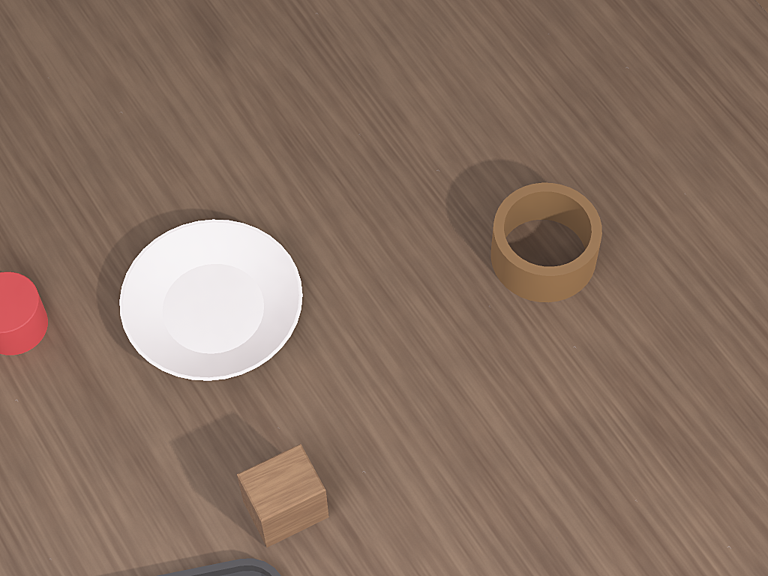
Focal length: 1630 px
- What distance separates the block @ (283, 495) from the camera? Roughly is fine.
- 1.3 m
- What depth does the camera see the plate @ (211, 300) at? Roughly is fine.
- 1.4 m
- distance from camera to the surface at (193, 261)? Roughly is fine.
- 1.5 m
- I'd like the distance from the camera to the surface at (355, 405). Roughly is fine.
- 1.4 m
